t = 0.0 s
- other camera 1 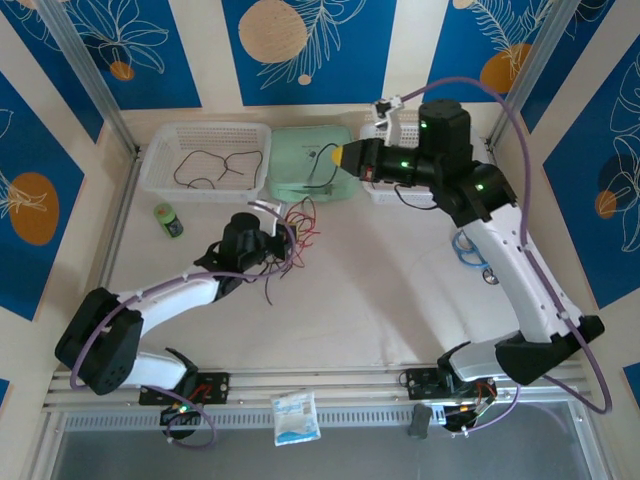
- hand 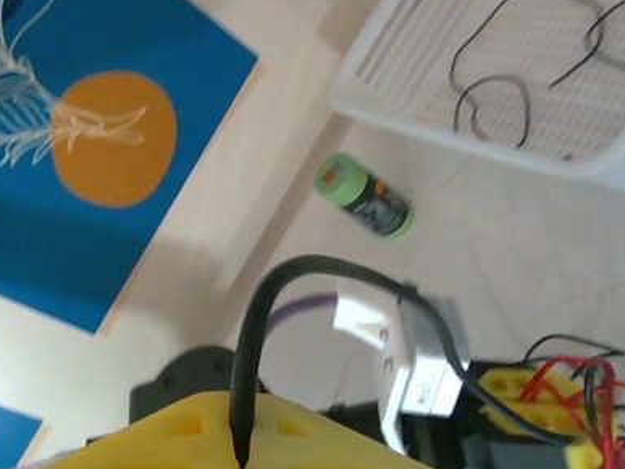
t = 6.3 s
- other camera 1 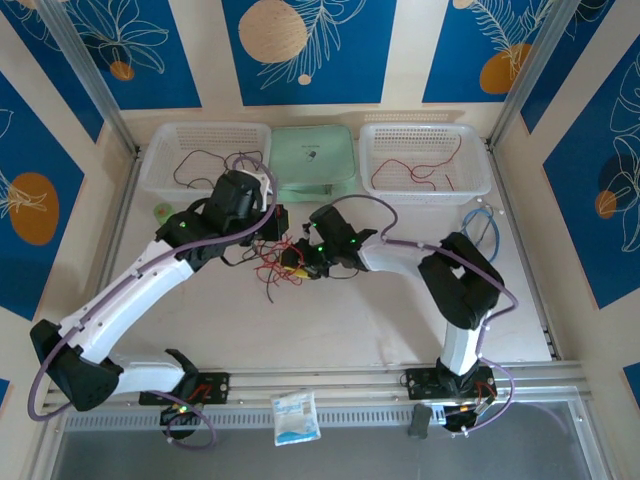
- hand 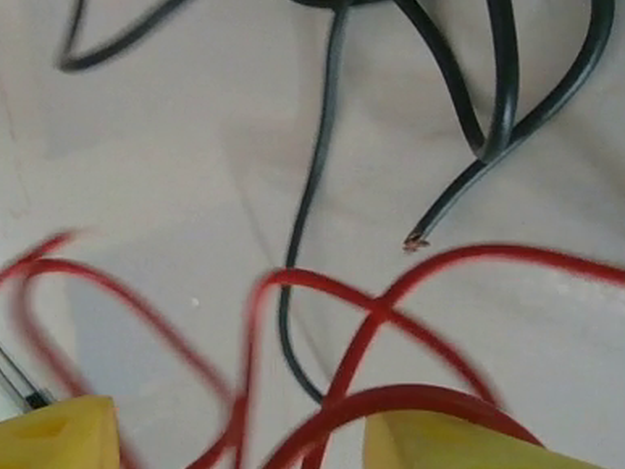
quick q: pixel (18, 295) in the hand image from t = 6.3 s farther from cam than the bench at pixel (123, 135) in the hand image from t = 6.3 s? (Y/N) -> Y.
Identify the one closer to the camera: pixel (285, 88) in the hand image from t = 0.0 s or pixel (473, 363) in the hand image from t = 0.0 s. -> pixel (473, 363) in the hand image from t = 0.0 s
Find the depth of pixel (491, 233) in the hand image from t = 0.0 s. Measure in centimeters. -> 62.1
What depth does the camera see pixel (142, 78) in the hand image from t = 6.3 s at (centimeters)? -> 21.1
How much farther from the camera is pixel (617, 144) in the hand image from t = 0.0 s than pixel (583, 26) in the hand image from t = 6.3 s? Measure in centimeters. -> 34.6
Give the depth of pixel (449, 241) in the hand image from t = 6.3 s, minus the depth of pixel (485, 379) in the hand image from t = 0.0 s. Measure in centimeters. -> -19.8
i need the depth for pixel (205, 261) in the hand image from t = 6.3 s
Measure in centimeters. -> 21.9
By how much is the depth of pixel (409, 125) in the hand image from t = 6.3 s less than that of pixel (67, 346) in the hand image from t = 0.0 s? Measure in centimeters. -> 62.3
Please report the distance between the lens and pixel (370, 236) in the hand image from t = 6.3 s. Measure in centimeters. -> 16.0
